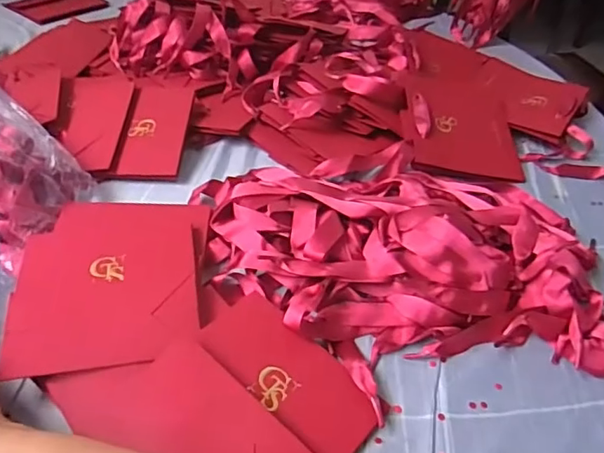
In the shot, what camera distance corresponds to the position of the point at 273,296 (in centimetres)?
45.1

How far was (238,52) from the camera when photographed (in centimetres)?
71.3

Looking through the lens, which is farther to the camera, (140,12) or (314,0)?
(314,0)

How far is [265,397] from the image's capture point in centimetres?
36.6

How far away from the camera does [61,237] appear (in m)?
0.465

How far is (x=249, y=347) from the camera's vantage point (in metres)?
0.393

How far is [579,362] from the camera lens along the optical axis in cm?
40.4

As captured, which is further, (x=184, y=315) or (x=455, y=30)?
(x=455, y=30)

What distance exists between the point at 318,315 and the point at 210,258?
0.385ft

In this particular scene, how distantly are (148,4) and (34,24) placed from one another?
31.6 centimetres

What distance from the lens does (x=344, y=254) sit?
1.520 ft

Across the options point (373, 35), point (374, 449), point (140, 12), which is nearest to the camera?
point (374, 449)

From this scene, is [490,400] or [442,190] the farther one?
[442,190]

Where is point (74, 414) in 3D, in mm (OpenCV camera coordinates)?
(-154, 127, 354)

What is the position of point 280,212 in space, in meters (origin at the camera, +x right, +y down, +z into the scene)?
(-0.020, -0.013, 0.476)

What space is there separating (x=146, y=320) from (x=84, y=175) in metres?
0.219

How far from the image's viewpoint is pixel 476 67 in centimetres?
71.6

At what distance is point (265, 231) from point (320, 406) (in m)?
0.166

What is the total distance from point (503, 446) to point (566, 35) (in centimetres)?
239.5

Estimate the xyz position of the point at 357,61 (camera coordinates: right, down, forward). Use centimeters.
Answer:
(7.4, -22.1, 69.8)

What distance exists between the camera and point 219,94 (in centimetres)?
69.2

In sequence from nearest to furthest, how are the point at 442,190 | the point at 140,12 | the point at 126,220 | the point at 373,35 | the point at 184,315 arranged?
the point at 184,315
the point at 126,220
the point at 442,190
the point at 140,12
the point at 373,35

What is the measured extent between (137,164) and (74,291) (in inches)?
7.81
